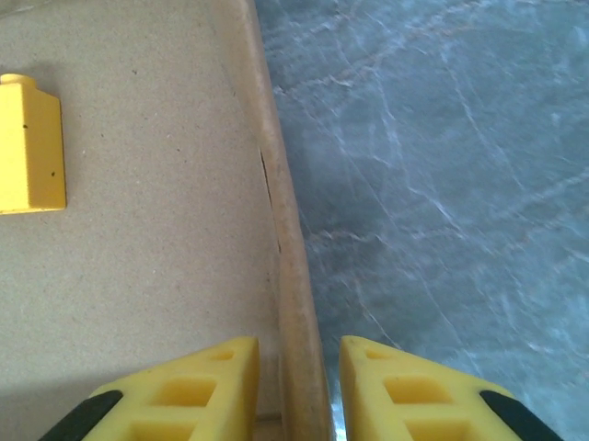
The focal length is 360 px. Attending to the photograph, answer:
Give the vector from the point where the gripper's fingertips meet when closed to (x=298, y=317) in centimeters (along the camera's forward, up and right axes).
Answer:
(1.4, 0.5, 0.0)

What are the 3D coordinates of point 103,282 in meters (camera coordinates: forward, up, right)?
(0.120, -0.022, -0.065)

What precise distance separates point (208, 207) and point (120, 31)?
67 mm

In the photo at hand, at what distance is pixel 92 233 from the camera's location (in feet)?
0.395

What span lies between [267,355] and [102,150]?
87mm

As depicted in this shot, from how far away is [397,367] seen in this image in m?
0.072

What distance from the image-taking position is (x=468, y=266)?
112mm

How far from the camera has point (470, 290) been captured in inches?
4.39

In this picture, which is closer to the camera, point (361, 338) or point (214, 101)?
point (361, 338)

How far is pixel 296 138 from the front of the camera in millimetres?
117

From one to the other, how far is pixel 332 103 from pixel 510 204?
2.51 inches

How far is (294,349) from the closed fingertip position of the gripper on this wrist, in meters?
0.013

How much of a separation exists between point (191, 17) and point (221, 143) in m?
0.043

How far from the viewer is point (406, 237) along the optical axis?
0.114 metres

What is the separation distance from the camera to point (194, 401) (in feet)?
0.234

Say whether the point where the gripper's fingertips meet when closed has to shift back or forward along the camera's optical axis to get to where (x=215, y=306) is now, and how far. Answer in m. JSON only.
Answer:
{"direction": "forward", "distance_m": 0.022}

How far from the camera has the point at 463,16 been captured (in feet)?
0.367

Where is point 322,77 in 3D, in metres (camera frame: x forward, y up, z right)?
(0.116, 0.045, 0.008)

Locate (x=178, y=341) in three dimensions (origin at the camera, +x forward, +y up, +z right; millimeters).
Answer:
(117, -41, -39)

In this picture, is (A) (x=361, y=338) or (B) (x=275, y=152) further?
(B) (x=275, y=152)

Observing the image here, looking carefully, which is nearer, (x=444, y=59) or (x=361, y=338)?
(x=361, y=338)

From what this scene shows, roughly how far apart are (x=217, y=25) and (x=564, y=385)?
0.157 m

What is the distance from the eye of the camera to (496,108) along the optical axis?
11.1 centimetres

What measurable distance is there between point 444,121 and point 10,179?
0.442 feet

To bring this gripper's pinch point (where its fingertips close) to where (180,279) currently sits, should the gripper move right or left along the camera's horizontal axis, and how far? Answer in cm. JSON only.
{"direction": "left", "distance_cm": 3.9}
